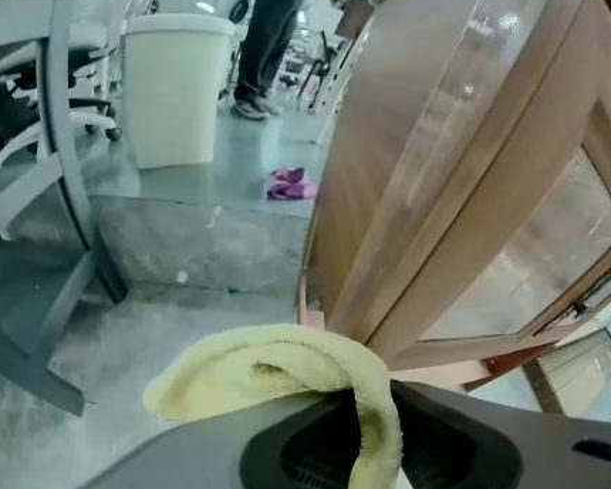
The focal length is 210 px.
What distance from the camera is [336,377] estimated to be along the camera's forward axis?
78 millimetres

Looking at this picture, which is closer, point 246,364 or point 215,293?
point 246,364

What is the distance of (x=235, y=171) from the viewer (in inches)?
26.50

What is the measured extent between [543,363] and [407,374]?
758 millimetres

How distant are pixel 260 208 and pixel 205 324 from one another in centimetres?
35.9

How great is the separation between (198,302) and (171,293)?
9.3 cm

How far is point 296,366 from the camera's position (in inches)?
3.27

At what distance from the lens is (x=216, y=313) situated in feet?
2.038

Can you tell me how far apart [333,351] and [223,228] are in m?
0.523

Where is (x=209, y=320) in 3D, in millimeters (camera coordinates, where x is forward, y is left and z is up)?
(601, 283, -208)

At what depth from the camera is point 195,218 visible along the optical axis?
53.2 cm

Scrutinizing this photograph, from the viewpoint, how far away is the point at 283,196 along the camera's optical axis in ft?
1.891

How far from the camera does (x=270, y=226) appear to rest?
21.61 inches

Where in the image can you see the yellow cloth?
[269, 367]

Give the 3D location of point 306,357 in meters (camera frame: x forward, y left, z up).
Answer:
(0.083, 0.001, -0.047)

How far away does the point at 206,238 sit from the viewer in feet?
1.853

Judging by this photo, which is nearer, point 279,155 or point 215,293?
point 215,293
